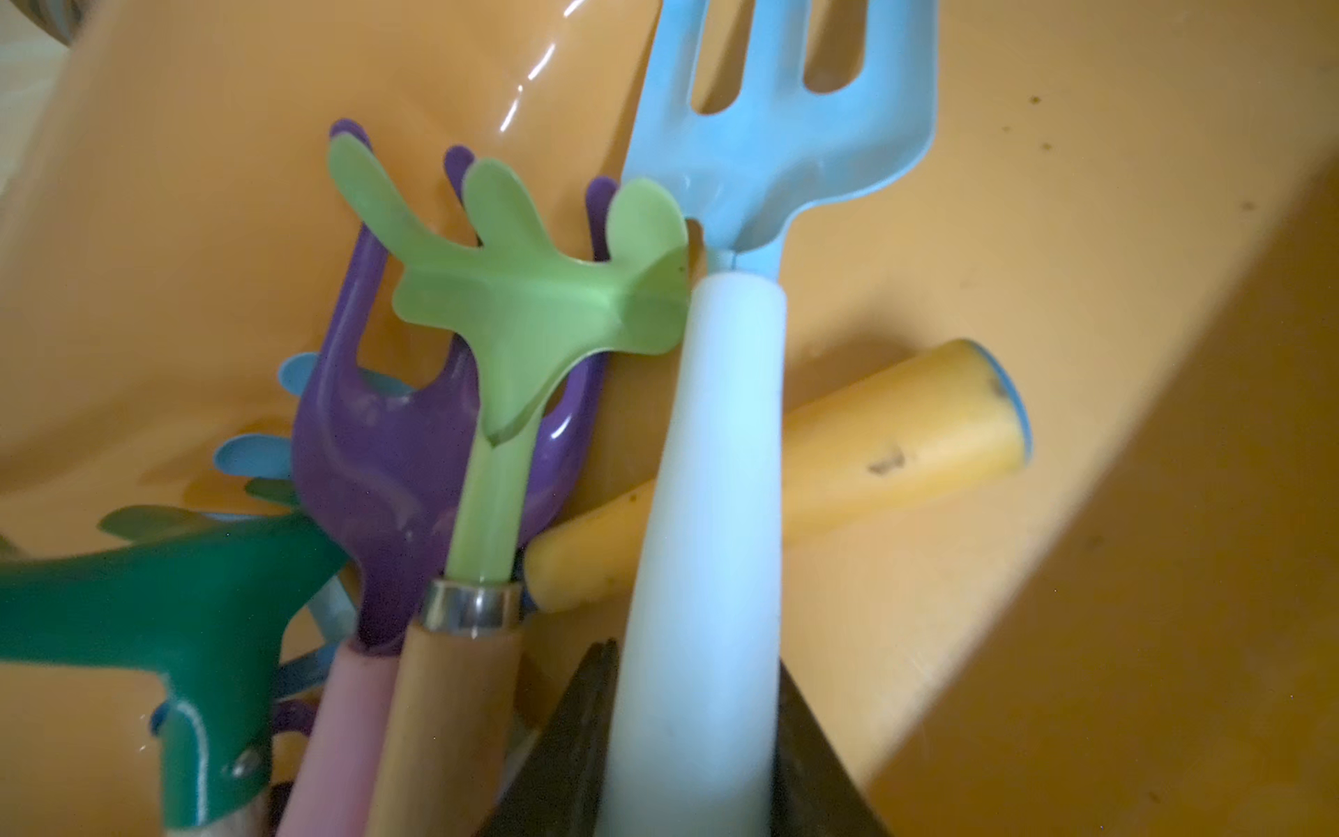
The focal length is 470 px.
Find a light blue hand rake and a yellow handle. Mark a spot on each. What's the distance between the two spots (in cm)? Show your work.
Light blue hand rake: pixel (797, 149), depth ~ 10.3 cm
Yellow handle: pixel (439, 777), depth ~ 8.6 cm
Difference in the image plane ~ 13.7 cm
Depth difference = 10.3 - 8.6 = 1.7 cm
Total distance = sqrt(difference in the image plane**2 + depth difference**2) = sqrt(13.7**2 + 1.7**2) = 13.8 cm
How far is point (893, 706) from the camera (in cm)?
10.3
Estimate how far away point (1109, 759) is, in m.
0.093
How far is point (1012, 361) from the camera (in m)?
0.101
